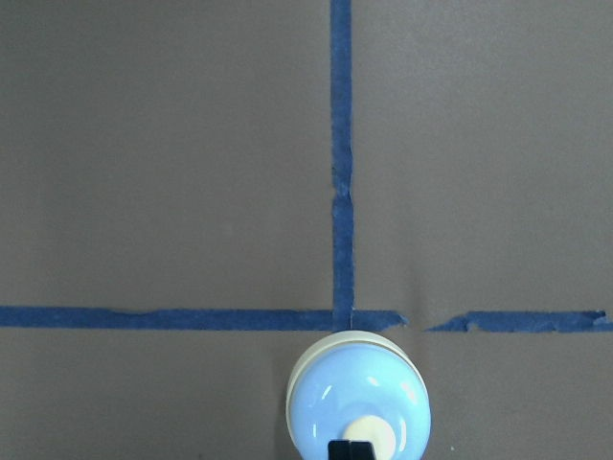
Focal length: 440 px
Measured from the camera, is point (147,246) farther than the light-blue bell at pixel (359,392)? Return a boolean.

true

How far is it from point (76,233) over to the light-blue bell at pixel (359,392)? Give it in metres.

Looks like 0.149m.

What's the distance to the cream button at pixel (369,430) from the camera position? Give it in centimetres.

Estimated at 16.8cm.

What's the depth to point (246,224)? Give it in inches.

About 8.3in from the camera.

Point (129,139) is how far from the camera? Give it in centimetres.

About 21.0cm.

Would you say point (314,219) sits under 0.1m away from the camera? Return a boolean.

false

